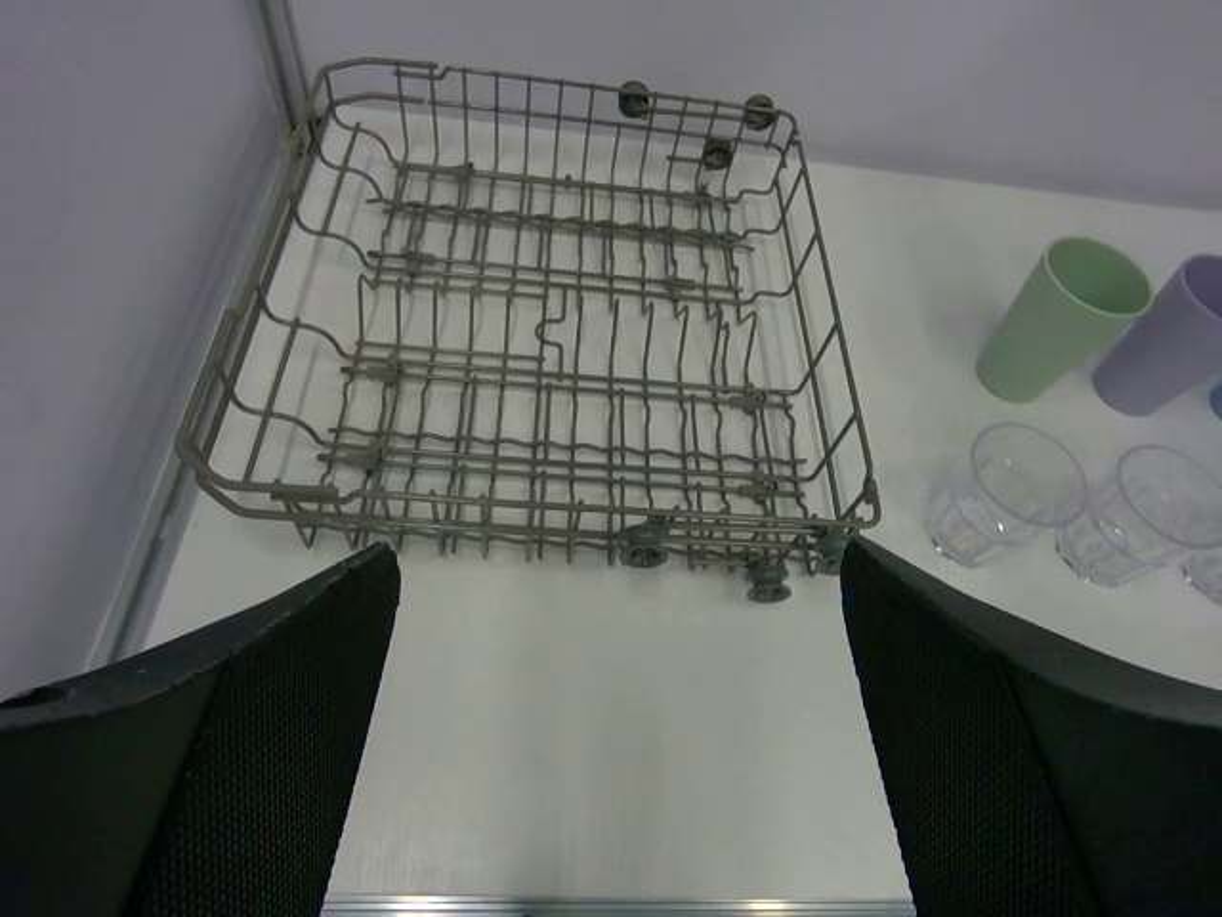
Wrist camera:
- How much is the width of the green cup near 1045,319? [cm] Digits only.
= 8
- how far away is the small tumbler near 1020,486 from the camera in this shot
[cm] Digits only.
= 57
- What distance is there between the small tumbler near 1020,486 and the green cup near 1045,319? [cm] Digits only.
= 13
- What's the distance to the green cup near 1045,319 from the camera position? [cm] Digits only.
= 58
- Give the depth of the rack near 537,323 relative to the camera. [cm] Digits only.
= 63
